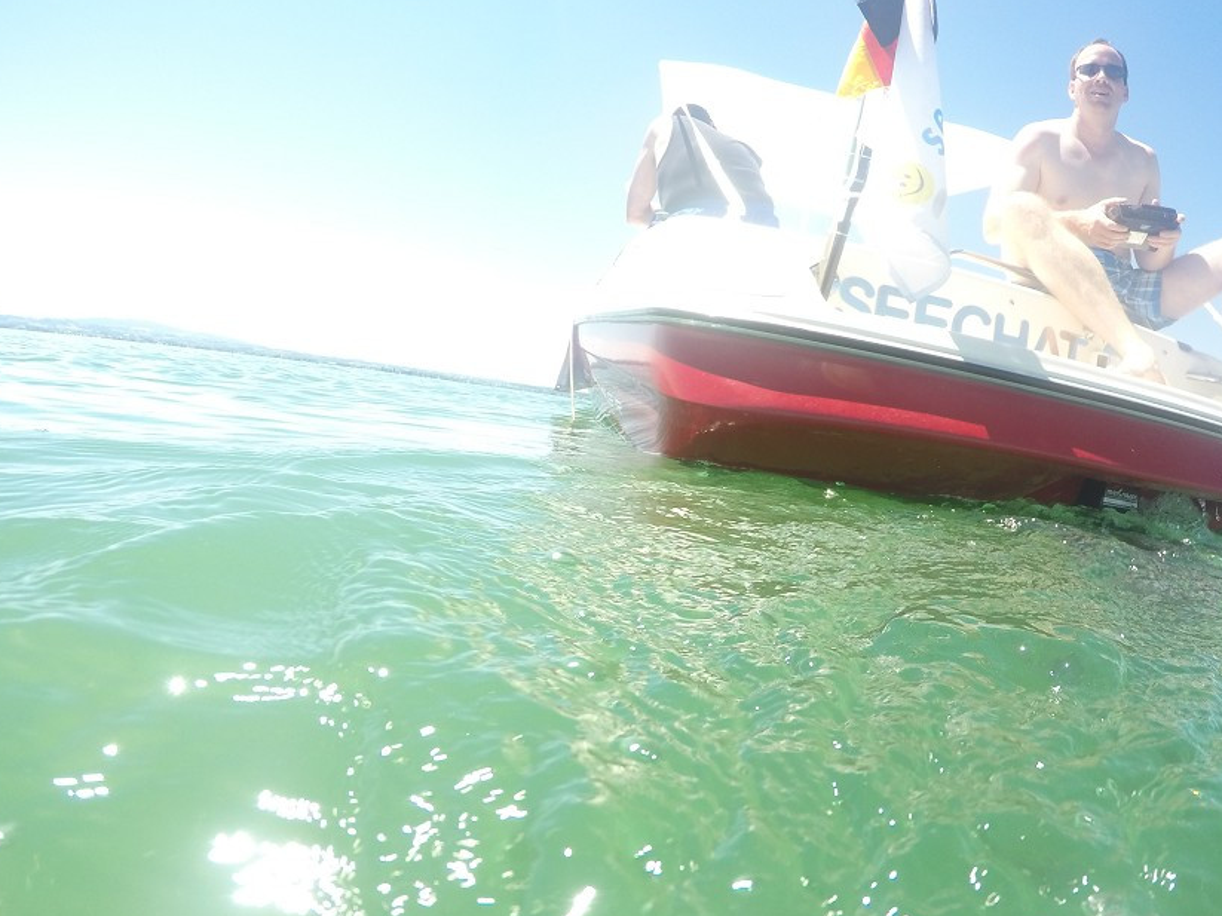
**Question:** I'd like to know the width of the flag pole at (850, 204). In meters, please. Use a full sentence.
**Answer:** The flag pole at (850, 204) is approximately 0.03 meters in width.

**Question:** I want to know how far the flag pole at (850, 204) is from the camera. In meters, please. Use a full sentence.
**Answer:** The camera depth at the flag pole at (850, 204) is 2.22 meters.

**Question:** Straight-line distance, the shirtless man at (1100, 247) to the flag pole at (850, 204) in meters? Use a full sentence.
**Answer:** distance from the shirtless man at (1100, 247) to the flag pole at (850, 204) is roughly 0.97 meters

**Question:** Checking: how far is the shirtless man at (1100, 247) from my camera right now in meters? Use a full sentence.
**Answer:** From the lens, the shirtless man at (1100, 247) is about 2.63 meters away.

